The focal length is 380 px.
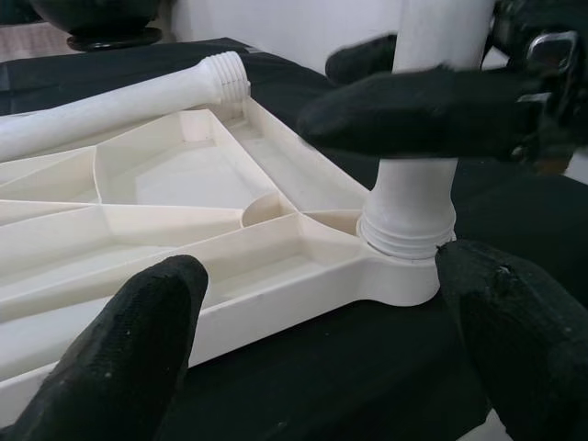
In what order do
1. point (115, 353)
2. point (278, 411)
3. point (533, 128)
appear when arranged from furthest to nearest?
point (278, 411), point (533, 128), point (115, 353)

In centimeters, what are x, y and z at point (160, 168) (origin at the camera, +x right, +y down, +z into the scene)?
(-12.5, -4.8, 33.8)

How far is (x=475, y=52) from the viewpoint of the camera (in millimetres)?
142

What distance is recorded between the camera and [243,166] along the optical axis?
0.313m

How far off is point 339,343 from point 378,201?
7.9 cm

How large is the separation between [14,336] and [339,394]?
5.70 inches

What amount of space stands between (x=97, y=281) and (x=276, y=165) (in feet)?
0.630

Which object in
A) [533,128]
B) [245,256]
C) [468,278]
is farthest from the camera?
[245,256]

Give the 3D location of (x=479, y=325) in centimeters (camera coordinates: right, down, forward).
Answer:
(3.9, 2.2, 7.8)

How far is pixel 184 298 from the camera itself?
0.085 m

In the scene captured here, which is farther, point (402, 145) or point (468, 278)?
point (402, 145)

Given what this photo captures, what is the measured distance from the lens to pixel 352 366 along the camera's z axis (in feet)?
0.618

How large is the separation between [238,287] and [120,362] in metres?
0.158

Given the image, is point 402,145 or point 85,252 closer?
point 402,145

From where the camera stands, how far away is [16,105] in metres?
0.442

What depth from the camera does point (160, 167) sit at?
0.339 meters

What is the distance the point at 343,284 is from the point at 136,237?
0.144m

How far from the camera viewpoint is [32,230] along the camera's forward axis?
9.20 inches

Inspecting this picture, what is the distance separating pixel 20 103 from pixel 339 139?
19.76 inches

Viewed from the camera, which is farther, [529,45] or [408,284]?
[408,284]

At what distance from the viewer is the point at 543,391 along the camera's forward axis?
0.060 metres

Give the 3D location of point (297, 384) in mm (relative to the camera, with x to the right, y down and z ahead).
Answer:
(0, 80, 179)

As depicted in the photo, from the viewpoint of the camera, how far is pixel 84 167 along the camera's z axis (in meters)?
0.318
